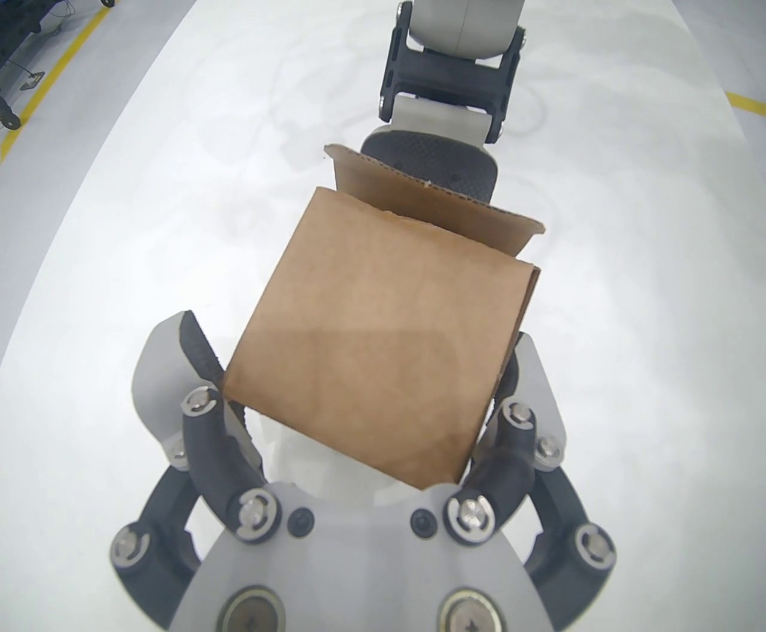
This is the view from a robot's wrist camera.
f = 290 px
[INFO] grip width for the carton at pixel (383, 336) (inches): 3
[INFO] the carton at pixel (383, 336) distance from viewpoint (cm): 9
